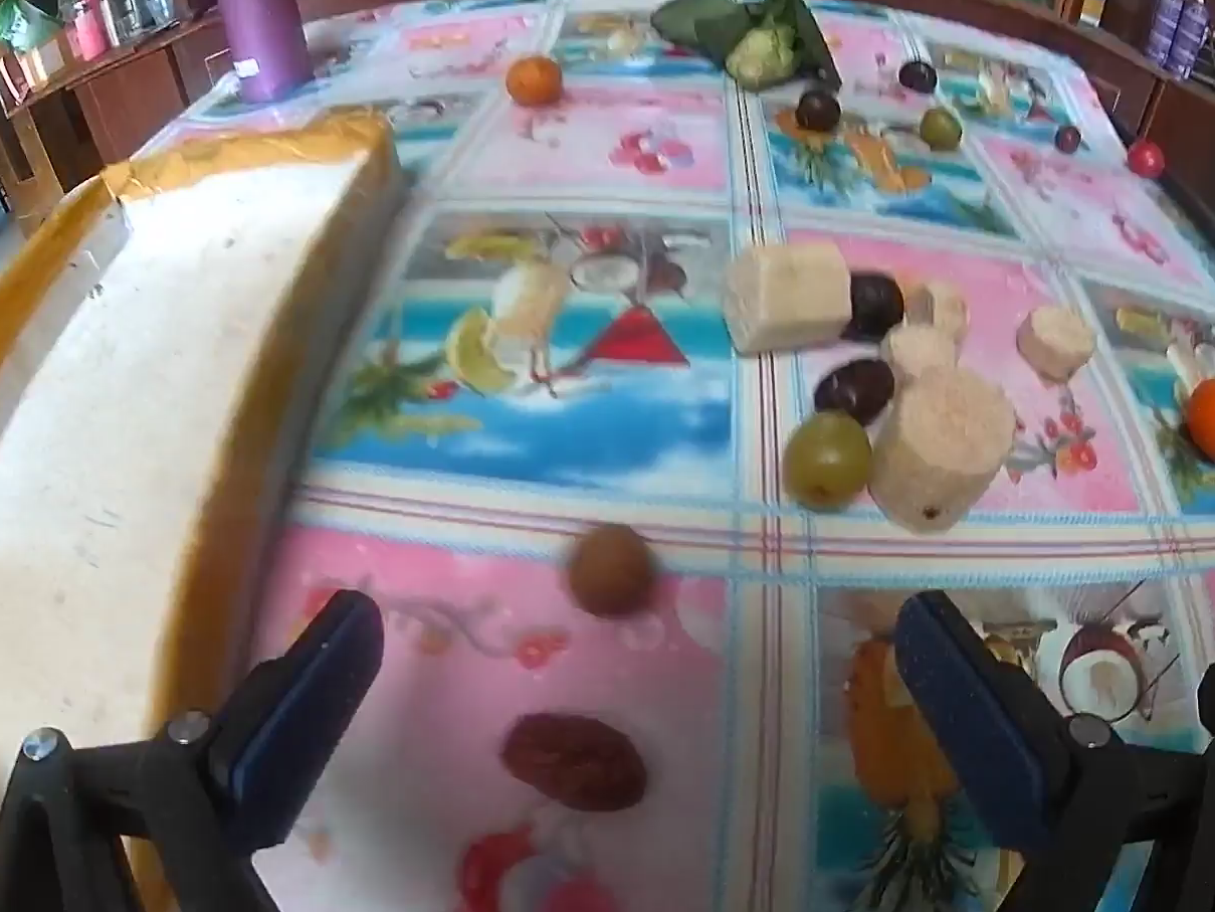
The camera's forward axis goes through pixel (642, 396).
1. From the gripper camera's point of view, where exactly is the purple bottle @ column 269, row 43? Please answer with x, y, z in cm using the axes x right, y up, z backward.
(-27.8, 28.2, -34.3)
